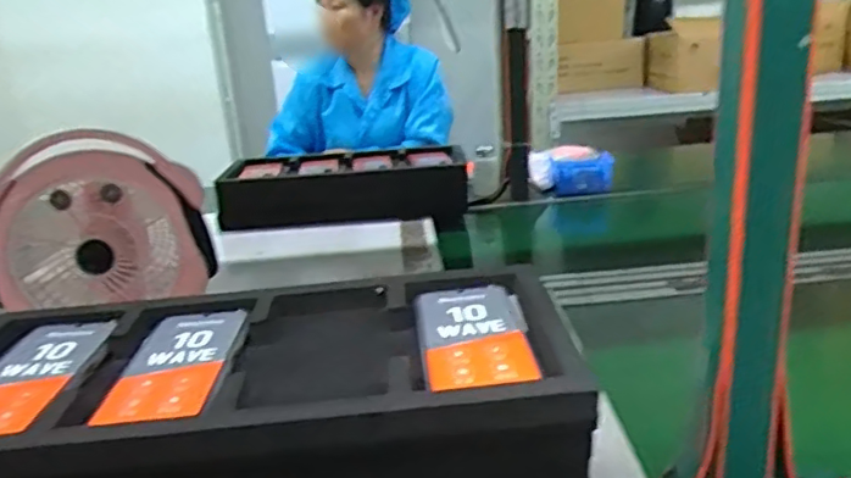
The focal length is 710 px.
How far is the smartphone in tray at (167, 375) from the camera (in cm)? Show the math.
Opposite edges: (88, 424), (247, 313)
Physical size ≈ 15.1 cm
Size in the image = √((247 - 88)² + (424 - 313)²) = 194 px
Distance = focal length · physical size / size in the image = 710 · 15.1 / 194 = 55.3 cm
